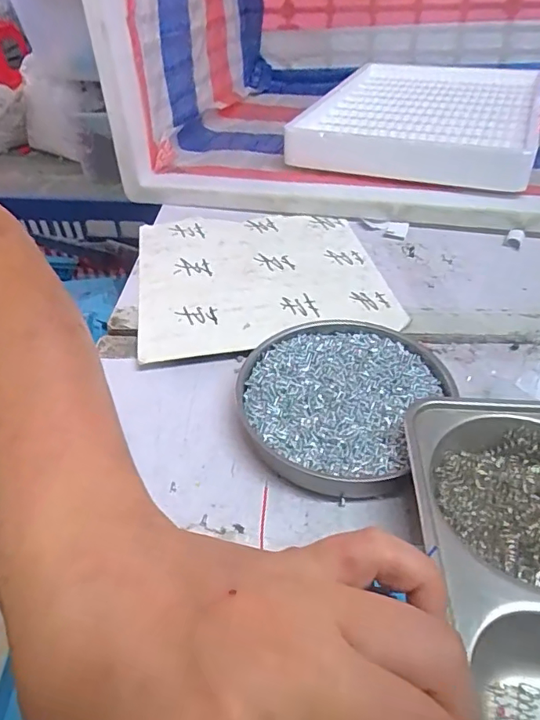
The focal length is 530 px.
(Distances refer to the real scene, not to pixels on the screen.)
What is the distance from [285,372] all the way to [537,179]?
0.38 metres

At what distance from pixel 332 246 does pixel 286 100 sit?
0.43m

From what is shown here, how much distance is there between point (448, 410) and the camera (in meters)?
0.30

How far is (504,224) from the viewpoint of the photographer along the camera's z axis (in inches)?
19.93

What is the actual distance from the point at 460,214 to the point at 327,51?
43.4 centimetres

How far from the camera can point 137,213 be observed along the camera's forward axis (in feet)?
3.82

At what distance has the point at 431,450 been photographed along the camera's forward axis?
0.938 feet

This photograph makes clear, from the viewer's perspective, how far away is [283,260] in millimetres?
485

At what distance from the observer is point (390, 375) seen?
0.35m

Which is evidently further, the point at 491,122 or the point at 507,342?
the point at 491,122

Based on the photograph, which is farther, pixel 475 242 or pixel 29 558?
pixel 475 242

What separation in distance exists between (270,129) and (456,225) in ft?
1.04

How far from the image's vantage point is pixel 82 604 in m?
0.15

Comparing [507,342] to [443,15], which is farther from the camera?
[443,15]

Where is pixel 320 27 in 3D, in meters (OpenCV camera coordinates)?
(0.077, -0.501, 0.780)

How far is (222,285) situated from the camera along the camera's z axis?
454 mm

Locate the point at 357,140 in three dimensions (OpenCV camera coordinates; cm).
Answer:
(8.9, -22.2, 52.9)

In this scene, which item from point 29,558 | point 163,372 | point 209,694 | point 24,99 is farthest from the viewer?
point 24,99

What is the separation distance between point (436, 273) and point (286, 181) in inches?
7.82

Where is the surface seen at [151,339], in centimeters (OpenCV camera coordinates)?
(-9.0, -1.6, 39.8)

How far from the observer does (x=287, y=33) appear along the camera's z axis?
0.79 meters

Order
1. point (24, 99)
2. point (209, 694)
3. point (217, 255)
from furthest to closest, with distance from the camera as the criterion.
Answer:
1. point (24, 99)
2. point (217, 255)
3. point (209, 694)

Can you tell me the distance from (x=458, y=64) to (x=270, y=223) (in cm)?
44.1
